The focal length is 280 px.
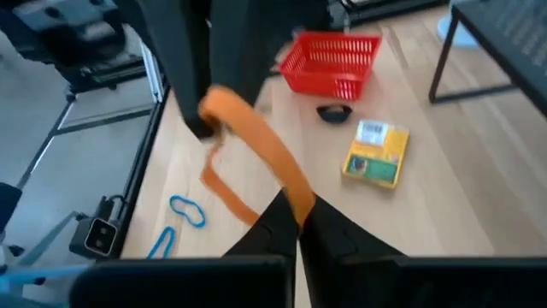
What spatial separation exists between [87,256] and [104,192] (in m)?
1.46

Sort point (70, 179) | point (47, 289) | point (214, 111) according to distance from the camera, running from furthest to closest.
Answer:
point (70, 179)
point (47, 289)
point (214, 111)

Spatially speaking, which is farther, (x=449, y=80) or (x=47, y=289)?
(x=47, y=289)

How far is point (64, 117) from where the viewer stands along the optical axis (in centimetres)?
224.0

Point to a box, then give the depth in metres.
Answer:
(376,152), 0.386 metres

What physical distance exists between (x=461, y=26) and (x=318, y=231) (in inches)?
23.25

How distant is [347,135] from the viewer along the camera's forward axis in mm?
428

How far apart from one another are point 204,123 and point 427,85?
480 mm

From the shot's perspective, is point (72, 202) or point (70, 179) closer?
point (72, 202)

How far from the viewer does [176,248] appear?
1.255ft

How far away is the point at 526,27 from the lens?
0.26m

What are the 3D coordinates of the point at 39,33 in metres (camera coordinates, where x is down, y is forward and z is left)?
(-0.054, 0.125, 0.106)

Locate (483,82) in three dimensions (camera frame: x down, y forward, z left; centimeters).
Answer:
(-10.9, 42.6, -32.7)

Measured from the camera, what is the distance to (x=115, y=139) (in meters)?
1.90

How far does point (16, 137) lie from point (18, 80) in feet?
3.50

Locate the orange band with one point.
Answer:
[257, 145]

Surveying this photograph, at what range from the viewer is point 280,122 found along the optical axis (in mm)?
479

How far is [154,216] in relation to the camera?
426 mm

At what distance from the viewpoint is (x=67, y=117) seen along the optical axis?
2.24 metres
